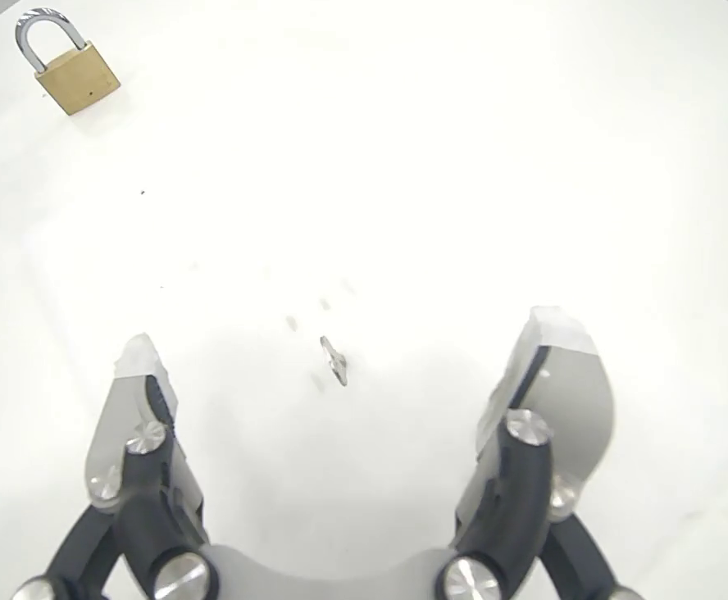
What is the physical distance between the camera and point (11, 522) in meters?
0.138

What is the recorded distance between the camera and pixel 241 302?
0.173 meters

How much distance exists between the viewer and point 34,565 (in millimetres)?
130

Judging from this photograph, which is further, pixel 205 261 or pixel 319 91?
pixel 319 91

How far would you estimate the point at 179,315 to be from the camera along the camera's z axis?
0.568 ft

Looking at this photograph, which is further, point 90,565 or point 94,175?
point 94,175

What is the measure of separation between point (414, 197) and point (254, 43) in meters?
0.175

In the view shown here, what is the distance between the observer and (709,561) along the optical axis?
120 mm

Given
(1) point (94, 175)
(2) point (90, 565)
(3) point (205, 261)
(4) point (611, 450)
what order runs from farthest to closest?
(1) point (94, 175)
(3) point (205, 261)
(4) point (611, 450)
(2) point (90, 565)

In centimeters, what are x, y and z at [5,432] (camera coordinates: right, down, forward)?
(-17.0, 6.3, 15.7)

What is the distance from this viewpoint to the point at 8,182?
0.768ft

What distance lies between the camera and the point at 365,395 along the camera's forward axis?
151mm

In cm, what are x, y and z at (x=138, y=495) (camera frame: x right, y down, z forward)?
(-4.3, 3.7, 6.7)

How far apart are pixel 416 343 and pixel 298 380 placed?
49 mm

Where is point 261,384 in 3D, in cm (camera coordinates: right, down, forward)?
(-4.1, 3.4, 15.6)

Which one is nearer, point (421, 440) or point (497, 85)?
point (421, 440)

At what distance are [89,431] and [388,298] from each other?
0.144m

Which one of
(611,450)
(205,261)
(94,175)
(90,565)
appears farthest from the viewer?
(94,175)

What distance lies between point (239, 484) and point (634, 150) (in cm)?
22.4

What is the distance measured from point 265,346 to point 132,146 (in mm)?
170

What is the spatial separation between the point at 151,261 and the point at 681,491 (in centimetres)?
23.4

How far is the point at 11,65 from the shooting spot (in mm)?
304

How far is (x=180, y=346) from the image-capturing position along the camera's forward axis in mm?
166
